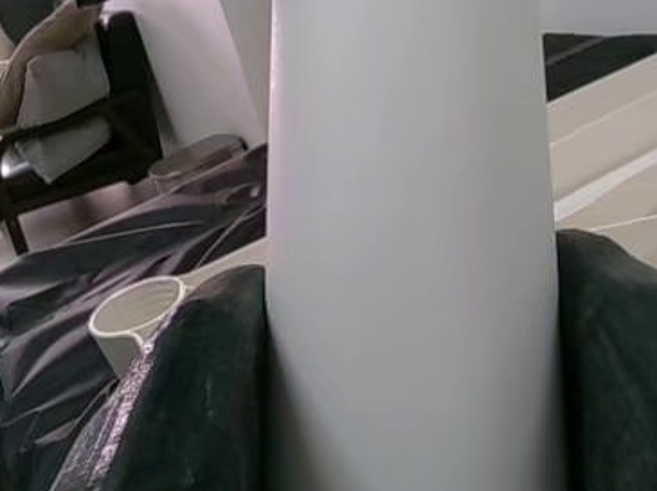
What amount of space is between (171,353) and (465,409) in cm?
2.9

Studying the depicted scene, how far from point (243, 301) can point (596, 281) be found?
38mm

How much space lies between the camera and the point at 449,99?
7.4cm

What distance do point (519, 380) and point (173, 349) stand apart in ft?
0.11

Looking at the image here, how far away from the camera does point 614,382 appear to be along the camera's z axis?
0.07 metres

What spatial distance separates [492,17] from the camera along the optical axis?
0.08m

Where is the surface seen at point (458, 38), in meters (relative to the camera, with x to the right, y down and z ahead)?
(0.014, -0.022, 0.075)

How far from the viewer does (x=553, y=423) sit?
2.95 inches

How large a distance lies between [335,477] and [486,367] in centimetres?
1.9

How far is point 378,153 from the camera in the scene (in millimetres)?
74

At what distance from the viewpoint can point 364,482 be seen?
7.2 cm

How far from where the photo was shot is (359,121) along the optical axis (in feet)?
0.25

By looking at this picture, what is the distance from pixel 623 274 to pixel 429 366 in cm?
2.3

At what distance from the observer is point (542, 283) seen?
7.5cm

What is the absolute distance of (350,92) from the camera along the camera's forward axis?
7.6 cm

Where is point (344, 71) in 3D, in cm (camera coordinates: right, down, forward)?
(0.2, -1.9, 7.6)

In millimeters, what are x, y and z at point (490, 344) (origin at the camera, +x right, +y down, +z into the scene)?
(16, 10, 72)
